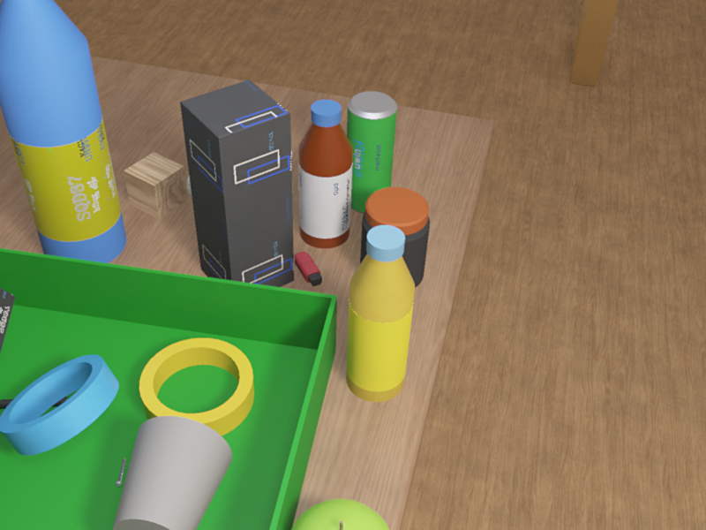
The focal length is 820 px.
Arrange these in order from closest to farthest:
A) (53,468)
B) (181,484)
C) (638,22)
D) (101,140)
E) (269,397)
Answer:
(181,484) < (53,468) < (269,397) < (101,140) < (638,22)

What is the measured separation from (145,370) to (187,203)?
0.277 metres

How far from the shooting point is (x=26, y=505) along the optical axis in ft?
2.158

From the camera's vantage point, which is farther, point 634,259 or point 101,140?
point 634,259

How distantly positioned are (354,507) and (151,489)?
147mm

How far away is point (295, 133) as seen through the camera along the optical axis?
3.516 ft

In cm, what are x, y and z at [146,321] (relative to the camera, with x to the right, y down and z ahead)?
(-20.2, 5.5, 80.5)

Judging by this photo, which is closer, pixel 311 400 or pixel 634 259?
pixel 311 400

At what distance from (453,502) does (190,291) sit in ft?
2.566

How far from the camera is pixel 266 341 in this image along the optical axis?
795 millimetres

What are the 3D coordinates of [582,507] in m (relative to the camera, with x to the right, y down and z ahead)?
(0.384, 0.405, 1.378)

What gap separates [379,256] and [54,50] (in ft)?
1.112

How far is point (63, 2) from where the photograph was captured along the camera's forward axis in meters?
2.722

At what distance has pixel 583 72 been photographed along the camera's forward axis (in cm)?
239.3

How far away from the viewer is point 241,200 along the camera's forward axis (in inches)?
29.64

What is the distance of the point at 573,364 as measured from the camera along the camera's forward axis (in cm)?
161.3

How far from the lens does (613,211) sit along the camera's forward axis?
1979 mm
